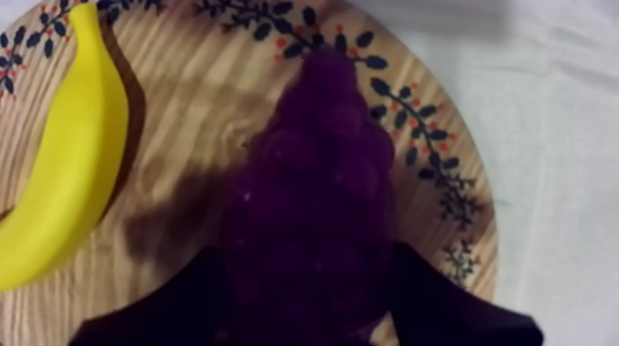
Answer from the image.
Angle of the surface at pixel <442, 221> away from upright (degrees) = 86
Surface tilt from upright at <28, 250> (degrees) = 88
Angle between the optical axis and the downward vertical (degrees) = 14
